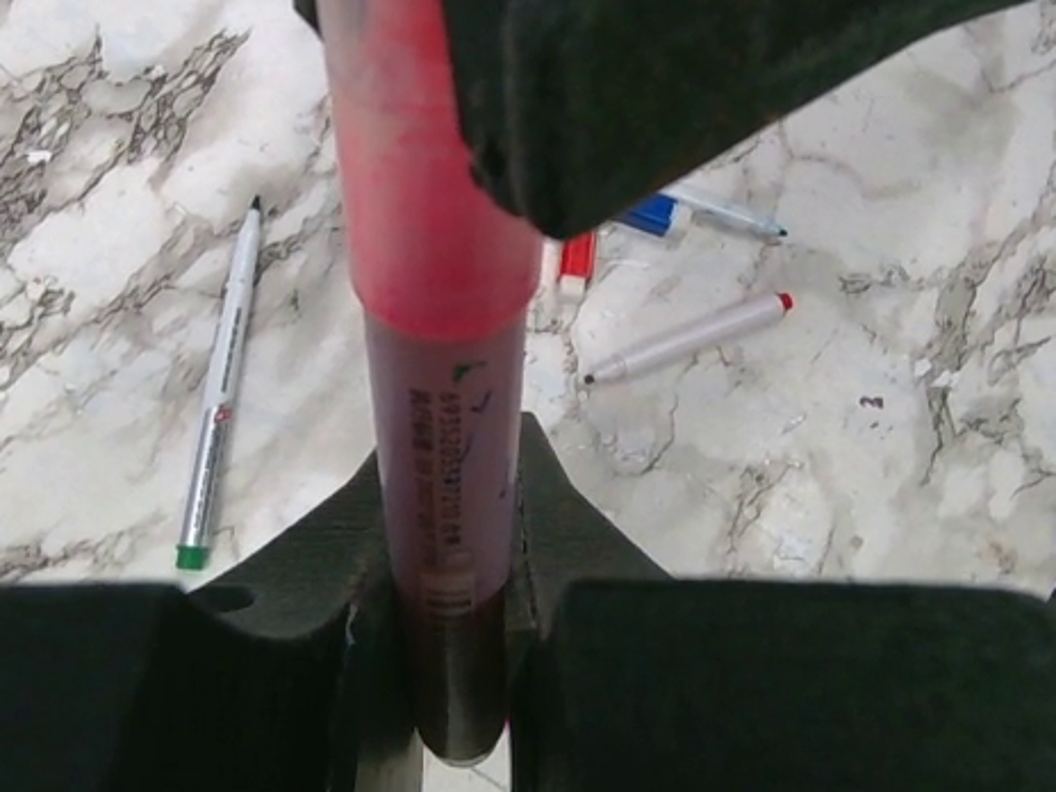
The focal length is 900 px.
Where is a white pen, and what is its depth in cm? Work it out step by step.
Position in the image: (194, 545)
Endpoints: (189, 570), (253, 200)
Span in pixels = √((253 − 189)² + (570 − 200)²) = 375 px
Actual span ≈ 13.3 cm
Depth = focal length × actual span / span in pixels = 900 × 13.3 / 375 = 31.9 cm
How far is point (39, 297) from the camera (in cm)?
31.9
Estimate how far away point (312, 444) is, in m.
0.315
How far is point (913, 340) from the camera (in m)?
0.349
